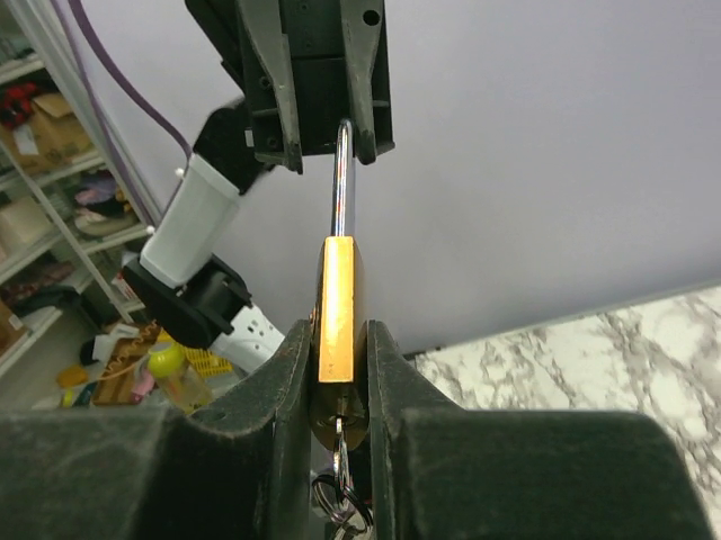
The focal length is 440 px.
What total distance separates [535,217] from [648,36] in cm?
29.2

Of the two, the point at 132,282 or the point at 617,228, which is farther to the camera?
the point at 617,228

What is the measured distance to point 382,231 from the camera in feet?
2.476

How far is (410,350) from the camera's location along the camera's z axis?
894 millimetres

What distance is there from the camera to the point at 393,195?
2.366 feet

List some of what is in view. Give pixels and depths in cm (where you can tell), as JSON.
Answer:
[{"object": "key ring", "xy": [338, 495]}, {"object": "steel shackle", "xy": [341, 180], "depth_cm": 16.2}, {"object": "padlock", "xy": [337, 298], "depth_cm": 11.8}]

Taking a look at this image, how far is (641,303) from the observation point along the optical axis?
77.0 cm

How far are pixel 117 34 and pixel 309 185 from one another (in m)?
0.323

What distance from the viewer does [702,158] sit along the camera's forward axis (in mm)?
694

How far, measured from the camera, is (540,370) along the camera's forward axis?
717 mm

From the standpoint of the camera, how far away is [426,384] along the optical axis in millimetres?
90

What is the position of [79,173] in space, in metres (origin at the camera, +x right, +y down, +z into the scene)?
(-1.389, -0.483, 2.140)

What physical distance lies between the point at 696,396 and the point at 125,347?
2.238 m

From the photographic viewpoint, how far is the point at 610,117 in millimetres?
660

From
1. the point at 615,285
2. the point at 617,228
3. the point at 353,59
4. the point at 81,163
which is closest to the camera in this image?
the point at 353,59

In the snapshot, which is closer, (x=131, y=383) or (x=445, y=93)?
(x=445, y=93)

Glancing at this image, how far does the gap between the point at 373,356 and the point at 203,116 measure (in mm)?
629

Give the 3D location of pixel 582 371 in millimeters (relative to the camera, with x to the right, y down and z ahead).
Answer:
(344, 156, 689)
